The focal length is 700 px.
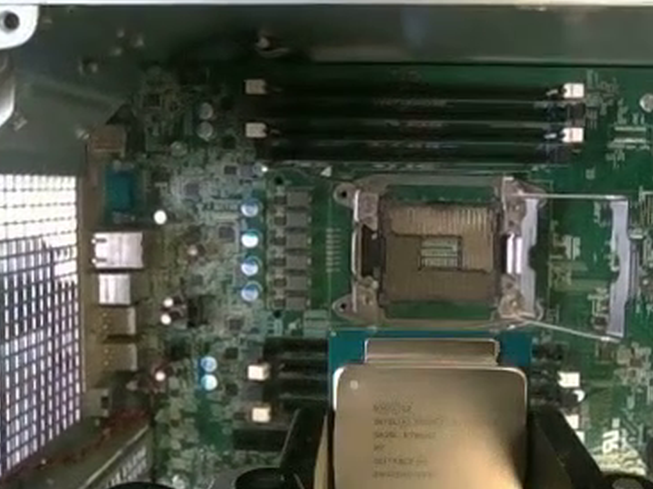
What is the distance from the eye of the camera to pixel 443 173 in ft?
1.12

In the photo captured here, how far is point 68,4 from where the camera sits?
20.2 cm

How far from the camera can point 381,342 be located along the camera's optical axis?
151 mm

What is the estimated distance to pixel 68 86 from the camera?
25.6cm

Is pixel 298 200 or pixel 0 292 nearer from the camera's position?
pixel 0 292

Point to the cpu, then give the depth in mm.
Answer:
(429,443), 140 mm

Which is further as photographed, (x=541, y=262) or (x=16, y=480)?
(x=541, y=262)

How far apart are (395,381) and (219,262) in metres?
0.23

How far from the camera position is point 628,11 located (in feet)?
0.65

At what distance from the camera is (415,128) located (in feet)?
1.11

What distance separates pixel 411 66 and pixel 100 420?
0.23m

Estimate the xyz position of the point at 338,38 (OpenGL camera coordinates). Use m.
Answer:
(0.005, 0.085, -0.288)

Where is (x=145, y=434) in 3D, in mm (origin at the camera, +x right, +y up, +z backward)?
(-90, -95, -356)

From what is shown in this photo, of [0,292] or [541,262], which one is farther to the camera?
[541,262]

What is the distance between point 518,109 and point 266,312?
159 millimetres

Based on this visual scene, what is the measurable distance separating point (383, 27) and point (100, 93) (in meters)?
0.12

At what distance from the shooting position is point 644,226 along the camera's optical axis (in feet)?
1.09

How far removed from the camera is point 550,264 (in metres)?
0.34
